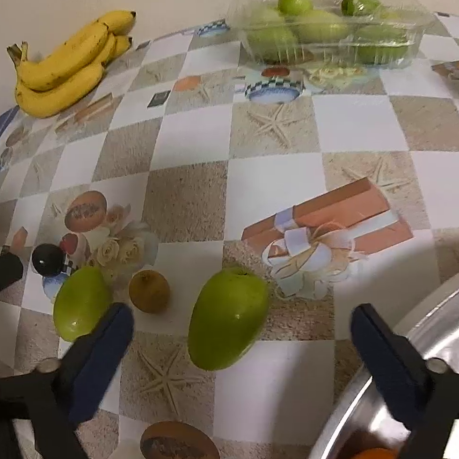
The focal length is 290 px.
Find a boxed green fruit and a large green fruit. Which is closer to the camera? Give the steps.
Boxed green fruit: at (348, 20), depth ≈ 17.2 cm
Large green fruit: at (231, 305), depth ≈ 12.9 cm
Compare the depths: 12.9 < 17.2
Answer: large green fruit
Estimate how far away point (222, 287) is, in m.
0.13
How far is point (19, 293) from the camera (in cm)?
20.9
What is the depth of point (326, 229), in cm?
16.5
